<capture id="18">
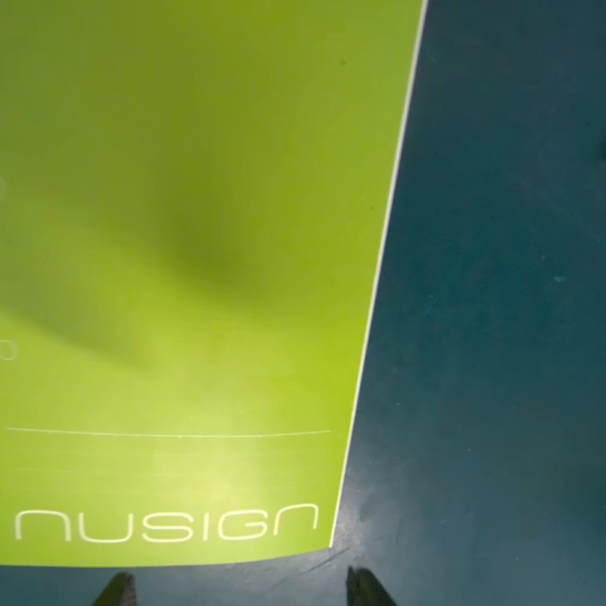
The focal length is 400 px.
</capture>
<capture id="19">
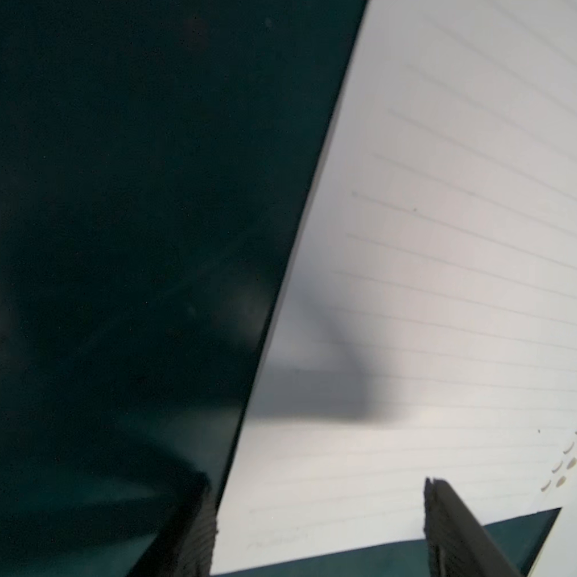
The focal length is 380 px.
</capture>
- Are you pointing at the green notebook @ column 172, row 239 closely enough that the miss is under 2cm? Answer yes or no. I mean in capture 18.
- no
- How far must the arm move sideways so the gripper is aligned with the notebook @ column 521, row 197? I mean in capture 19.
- right by 5.0cm
